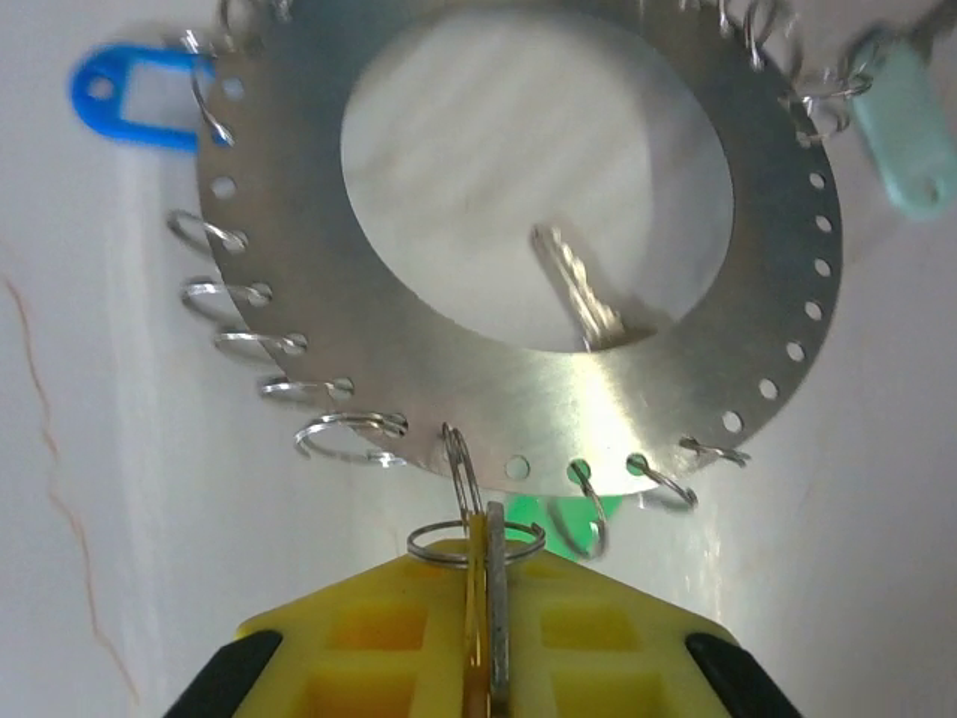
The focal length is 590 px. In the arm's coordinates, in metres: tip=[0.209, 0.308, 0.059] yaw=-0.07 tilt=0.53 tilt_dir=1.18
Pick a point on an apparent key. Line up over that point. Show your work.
Apparent key: pixel (495, 642)
Spot straight below the gripper: (448, 507)
Offset right in the picture ≈ -0.004 m
Offset up in the picture ≈ 0.004 m
Picture right, in the arm's axes = (cos(yaw), sin(yaw)) = (cos(-0.07), sin(-0.07)) = (0.998, -0.070)
Picture up, in the arm's axes = (-sin(yaw), cos(yaw)) = (0.070, 0.998)
Move = offset right × picture right + offset up × picture up = -0.004 × (0.998, -0.070) + 0.004 × (0.070, 0.998) = (-0.004, 0.004) m
New position = tip + move = (0.209, 0.308) + (-0.004, 0.004) = (0.205, 0.312) m
Length of the move = √((-0.004)² + 0.004²) = 0.006 m
Lined up to begin with (within 0.02 m)? 0.006 < 0.02, so yes
